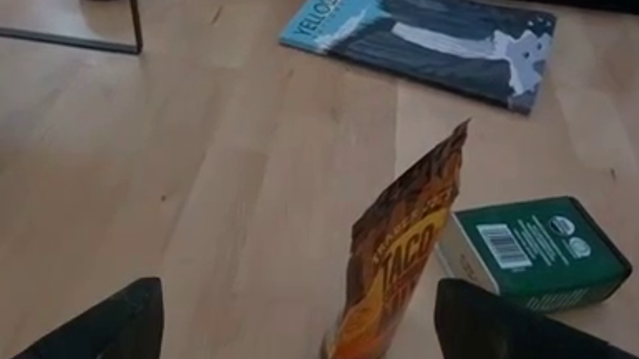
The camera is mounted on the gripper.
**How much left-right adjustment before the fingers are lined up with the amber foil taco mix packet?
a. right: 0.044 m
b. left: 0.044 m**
a

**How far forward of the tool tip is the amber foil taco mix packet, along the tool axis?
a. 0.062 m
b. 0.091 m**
b

